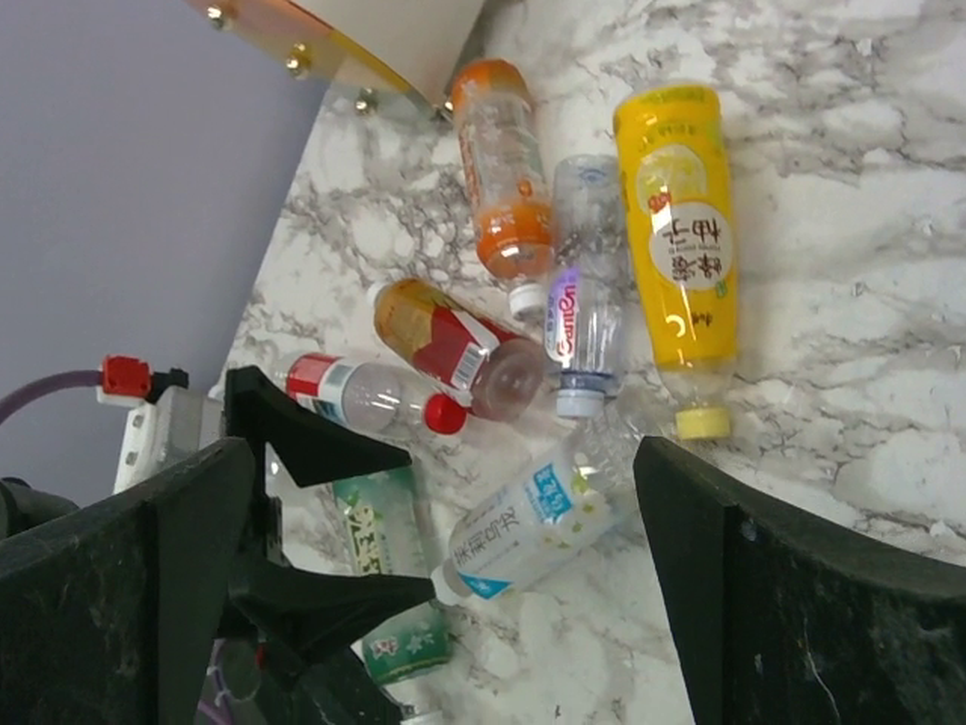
Q: Tell me the sideways offset of the orange-labelled bottle near (494,104) relative to the end effector.
A: right 31 mm
Q: Robot, how far are your fingertips from the purple label?
A: 297 mm
Q: Current distance from fingertips to the yellow bottle near (675,174)?
A: 300 mm
Q: Would the orange-labelled bottle near (494,104) remain out ahead of the end effector after it moves 1000 mm forward? Yes or no?
A: no
